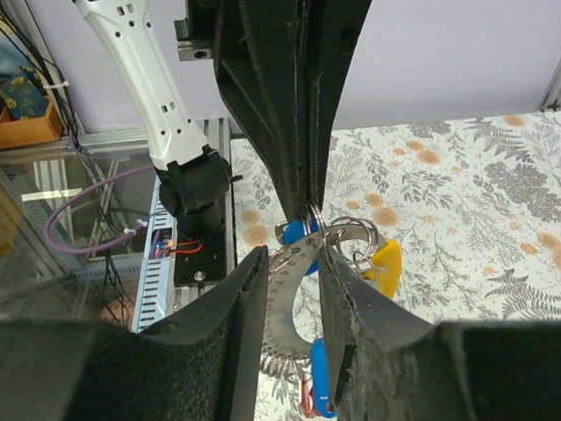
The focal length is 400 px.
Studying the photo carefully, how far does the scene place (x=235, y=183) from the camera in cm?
67.7

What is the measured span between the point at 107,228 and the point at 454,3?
0.714 meters

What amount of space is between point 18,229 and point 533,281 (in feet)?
2.488

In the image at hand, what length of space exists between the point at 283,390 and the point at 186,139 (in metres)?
0.307

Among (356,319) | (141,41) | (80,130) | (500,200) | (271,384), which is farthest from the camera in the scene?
(80,130)

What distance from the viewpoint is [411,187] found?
2.145 ft

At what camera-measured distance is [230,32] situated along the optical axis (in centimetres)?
15.9

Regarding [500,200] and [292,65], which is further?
[500,200]

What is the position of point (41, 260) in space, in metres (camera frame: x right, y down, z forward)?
(-0.343, 0.072, 0.576)

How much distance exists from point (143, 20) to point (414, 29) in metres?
0.522

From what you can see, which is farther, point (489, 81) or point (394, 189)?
point (489, 81)

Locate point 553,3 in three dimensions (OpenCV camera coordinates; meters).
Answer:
(0.514, -0.390, 0.707)

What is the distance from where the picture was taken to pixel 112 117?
78.4 cm

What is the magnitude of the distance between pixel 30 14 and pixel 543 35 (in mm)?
928

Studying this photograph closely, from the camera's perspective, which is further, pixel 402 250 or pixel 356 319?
pixel 402 250

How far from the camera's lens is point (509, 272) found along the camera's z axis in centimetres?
52.9

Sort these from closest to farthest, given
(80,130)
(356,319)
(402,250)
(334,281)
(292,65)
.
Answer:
(356,319) < (334,281) < (292,65) < (402,250) < (80,130)

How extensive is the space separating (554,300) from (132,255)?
1.900 feet

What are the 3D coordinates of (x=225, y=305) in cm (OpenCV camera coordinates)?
(-1.2, 2.1, 8.8)

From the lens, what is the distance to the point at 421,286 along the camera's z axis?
519 millimetres

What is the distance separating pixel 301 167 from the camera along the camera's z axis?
167mm

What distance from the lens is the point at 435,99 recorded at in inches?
32.81

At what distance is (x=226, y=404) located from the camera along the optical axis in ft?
0.215
